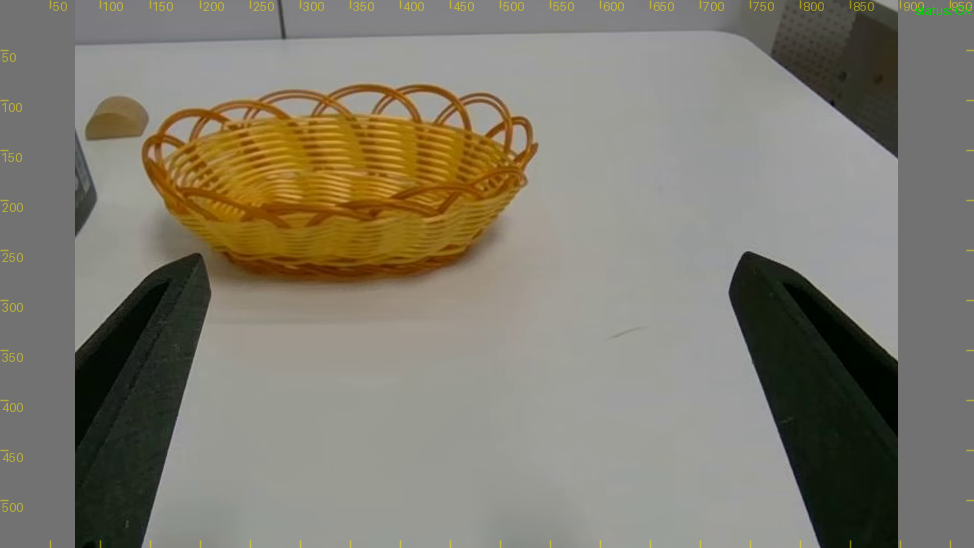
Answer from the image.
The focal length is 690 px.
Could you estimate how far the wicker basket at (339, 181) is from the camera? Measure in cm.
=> 35.6
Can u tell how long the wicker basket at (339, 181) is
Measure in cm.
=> 15.8
